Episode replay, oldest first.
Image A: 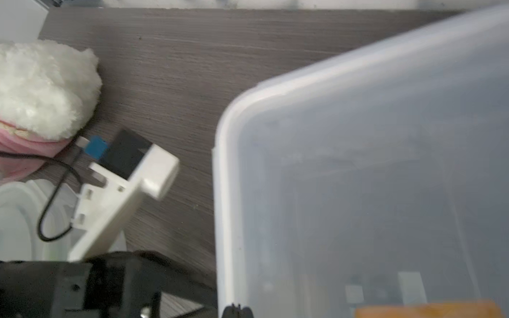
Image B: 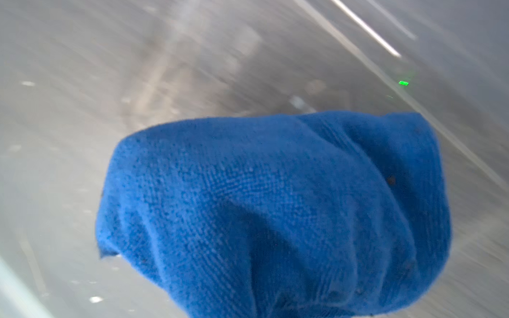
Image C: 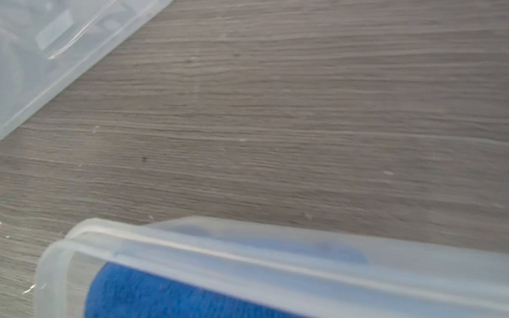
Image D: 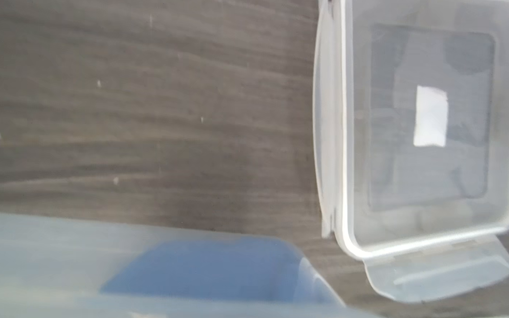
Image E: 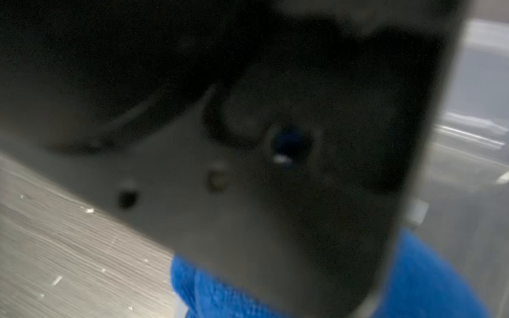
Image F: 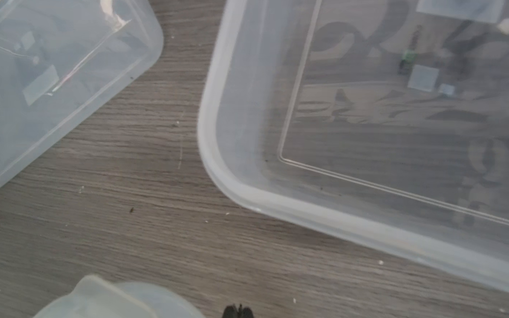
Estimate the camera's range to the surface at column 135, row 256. 6.3 inches
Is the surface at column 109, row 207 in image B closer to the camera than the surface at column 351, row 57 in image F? Yes
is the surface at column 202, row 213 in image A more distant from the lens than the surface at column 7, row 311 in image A Yes
